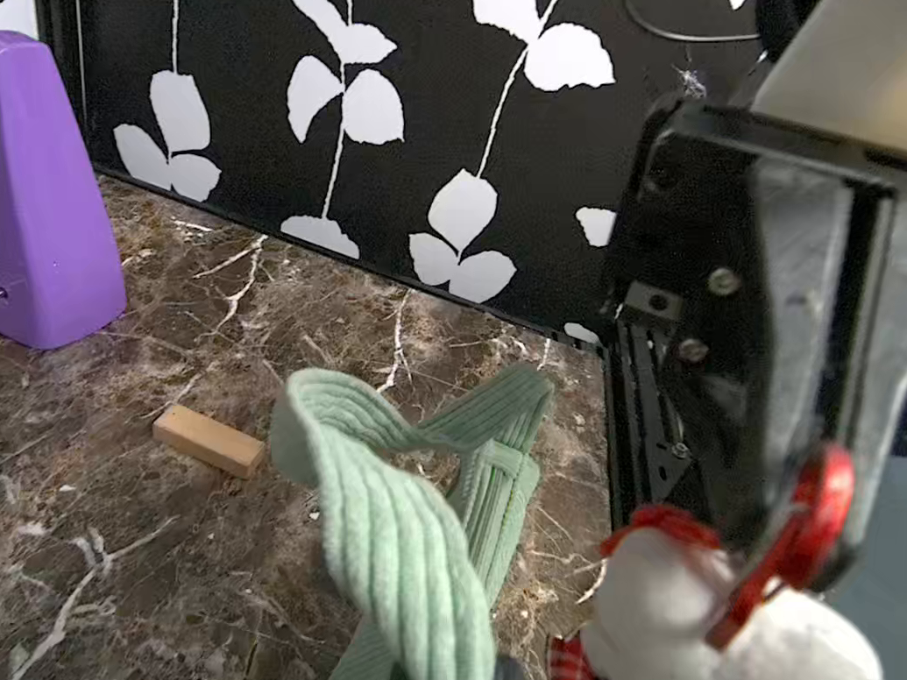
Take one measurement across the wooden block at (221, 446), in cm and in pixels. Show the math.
Physical size ≈ 7.9 cm
Opposite edges: (158, 418), (259, 463)
Size in pixels = √((259 − 158)² + (463 − 418)²) = 111 px
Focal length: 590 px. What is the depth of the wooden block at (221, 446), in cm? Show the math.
Distance = focal length × physical size / size in pixels = 590 × 7.9 / 111 = 42.0 cm
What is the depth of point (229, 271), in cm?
60.6
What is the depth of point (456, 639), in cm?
7.4
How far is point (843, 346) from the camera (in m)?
0.10
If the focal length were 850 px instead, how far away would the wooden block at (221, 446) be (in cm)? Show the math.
Distance = focal length × physical size / size in pixels = 850 × 7.9 / 111 = 60.5 cm
